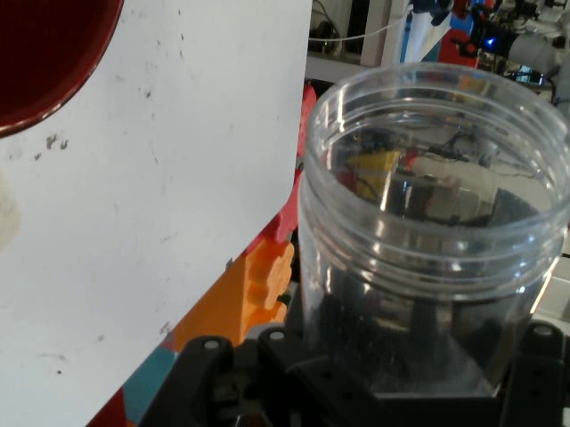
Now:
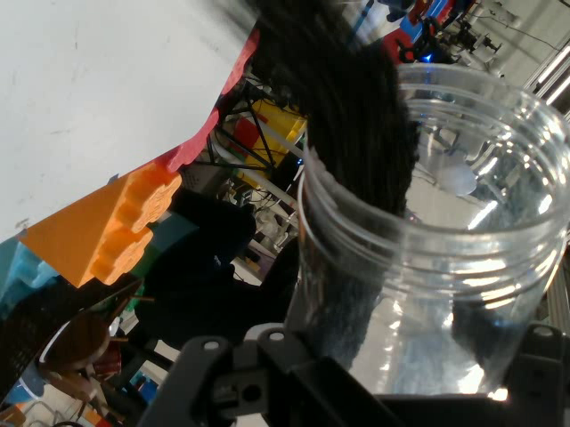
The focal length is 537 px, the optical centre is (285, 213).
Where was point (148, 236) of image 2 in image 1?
[282, 309]
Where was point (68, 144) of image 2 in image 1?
[179, 246]
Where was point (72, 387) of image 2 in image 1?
out of view
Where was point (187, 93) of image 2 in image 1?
[266, 166]
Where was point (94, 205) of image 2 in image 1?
[226, 297]
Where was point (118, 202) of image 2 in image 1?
[245, 287]
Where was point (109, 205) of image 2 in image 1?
[238, 293]
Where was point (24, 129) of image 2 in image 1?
[139, 245]
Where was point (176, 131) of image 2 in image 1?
[269, 202]
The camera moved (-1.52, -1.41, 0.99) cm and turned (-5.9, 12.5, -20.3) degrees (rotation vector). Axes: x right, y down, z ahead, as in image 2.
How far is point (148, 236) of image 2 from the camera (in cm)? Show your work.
In image 1: (282, 309)
Lens distortion: small
Without the rotation = (282, 309) rotated by (5.9, -12.5, 20.3) degrees = (142, 228)
Disparity in y = 228 - 236 = -8 px, too small to triangulate
Depth ≈ 98.1 cm
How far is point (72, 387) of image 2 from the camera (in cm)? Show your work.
In image 1: out of view, so can't triangulate
Depth ≈ 109.5 cm
